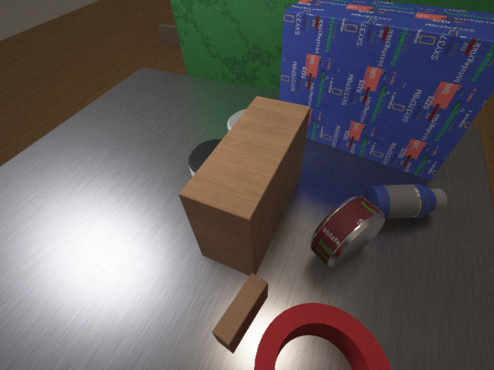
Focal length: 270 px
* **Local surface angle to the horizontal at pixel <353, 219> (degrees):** 12
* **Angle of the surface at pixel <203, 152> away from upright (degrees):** 90
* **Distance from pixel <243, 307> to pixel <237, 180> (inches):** 4.8
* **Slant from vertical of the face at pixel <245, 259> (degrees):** 0
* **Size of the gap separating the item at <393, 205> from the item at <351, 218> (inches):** 0.8
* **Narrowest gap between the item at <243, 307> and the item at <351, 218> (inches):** 2.5
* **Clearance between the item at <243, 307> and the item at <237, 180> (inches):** 0.4
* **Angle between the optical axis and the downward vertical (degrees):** 41
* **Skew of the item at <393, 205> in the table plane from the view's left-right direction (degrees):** 0
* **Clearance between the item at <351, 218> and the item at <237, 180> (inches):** 1.9
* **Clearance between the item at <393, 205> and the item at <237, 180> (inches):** 3.7
